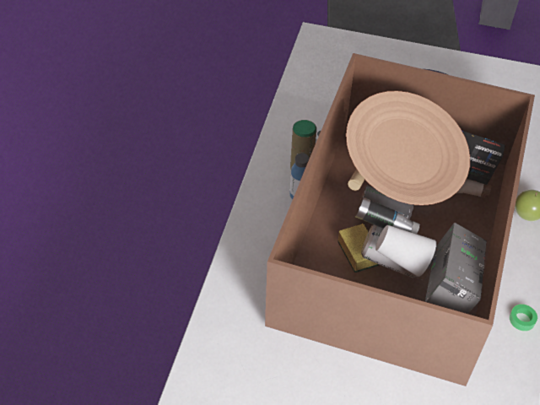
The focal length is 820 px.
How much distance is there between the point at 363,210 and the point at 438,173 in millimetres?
199

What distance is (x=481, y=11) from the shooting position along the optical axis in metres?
3.556

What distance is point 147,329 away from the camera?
100.22 inches

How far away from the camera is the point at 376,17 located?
2821mm

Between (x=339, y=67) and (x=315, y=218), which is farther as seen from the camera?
(x=339, y=67)

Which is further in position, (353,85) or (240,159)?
(240,159)

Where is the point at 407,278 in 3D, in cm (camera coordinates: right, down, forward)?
(28.5, 15.8, 170.3)

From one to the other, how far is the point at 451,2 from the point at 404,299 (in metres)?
1.752

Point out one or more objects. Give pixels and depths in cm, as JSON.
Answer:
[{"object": "box", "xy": [457, 271], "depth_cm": 148.7}, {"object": "sponge", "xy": [353, 247], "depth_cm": 170.3}]

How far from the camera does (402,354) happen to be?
1541 mm

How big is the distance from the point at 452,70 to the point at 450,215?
49.0cm

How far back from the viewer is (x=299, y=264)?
1720 mm

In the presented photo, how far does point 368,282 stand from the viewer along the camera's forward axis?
5.562 ft

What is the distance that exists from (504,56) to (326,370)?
7.355ft

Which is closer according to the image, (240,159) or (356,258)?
(356,258)

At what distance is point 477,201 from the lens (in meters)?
1.842

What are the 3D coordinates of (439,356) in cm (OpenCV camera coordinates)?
(30.9, 28.2, 150.5)

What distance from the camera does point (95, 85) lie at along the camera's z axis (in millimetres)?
3243
